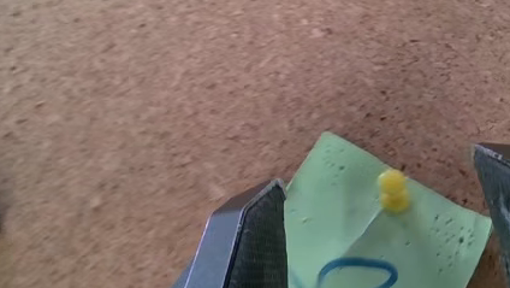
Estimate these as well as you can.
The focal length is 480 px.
* **the yellow pushpin @ <393, 189> actual length:** 1.3 cm
* **the still-pinned light-green paper note @ <371, 280> ↔ the yellow pushpin @ <393, 189> distance:** 2.6 cm
* **camera-to-still-pinned light-green paper note @ <371, 280> distance:** 13.0 cm
